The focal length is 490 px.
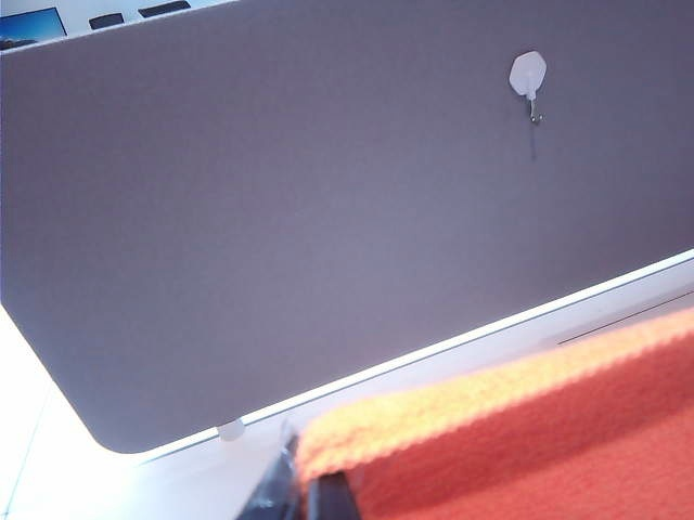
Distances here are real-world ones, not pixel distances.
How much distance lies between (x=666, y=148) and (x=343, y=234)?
1.026 feet

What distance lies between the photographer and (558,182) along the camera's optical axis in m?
0.434

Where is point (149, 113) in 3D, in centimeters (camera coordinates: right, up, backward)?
(-13.1, 9.4, -31.2)

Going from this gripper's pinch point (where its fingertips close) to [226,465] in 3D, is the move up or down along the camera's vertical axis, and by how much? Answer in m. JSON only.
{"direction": "down", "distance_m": 0.140}

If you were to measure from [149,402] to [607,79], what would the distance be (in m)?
0.460

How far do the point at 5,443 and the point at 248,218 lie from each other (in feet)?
1.269

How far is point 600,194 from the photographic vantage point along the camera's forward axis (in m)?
0.455

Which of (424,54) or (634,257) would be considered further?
(634,257)

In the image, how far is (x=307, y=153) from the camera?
1.161 feet

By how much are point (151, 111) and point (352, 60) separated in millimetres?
136

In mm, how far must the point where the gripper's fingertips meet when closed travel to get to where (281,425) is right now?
386

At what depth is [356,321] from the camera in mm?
436

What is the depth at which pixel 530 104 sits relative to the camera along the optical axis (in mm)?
390

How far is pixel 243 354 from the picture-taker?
1.364 feet

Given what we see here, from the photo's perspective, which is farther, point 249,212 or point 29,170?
point 249,212

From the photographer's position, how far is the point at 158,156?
325mm

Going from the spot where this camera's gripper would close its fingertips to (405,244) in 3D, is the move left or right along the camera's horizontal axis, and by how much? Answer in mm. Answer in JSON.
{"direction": "right", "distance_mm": 50}

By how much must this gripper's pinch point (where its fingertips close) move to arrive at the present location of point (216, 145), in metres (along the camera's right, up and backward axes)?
(-0.085, 0.116, -0.238)

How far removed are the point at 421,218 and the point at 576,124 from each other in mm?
151

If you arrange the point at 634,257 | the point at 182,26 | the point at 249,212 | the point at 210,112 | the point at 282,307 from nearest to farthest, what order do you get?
1. the point at 182,26
2. the point at 210,112
3. the point at 249,212
4. the point at 282,307
5. the point at 634,257

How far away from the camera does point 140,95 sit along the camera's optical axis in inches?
12.06

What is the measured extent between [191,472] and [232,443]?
41mm

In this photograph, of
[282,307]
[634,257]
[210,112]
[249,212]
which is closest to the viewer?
[210,112]

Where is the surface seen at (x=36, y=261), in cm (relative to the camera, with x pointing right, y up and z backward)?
(-21.4, 0.0, -33.1)

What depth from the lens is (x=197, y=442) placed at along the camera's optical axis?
0.461 metres

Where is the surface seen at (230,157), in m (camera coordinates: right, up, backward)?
(-0.087, 0.071, -0.339)

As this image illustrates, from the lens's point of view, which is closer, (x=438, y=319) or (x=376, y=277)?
(x=376, y=277)
